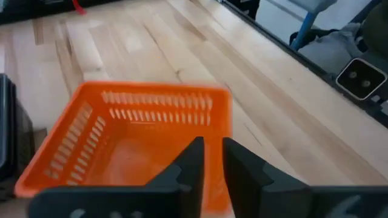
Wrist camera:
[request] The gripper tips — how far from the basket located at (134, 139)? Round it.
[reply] around 14 centimetres
